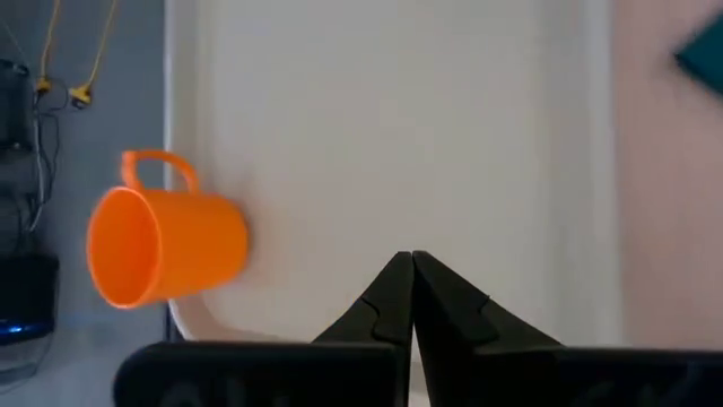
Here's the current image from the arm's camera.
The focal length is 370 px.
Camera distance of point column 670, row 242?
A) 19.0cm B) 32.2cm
A
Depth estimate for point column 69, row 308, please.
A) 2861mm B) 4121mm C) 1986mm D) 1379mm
C
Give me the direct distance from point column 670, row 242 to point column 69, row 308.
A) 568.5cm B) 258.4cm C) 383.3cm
B
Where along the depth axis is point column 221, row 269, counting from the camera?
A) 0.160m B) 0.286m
B
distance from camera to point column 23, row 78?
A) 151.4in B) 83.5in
B
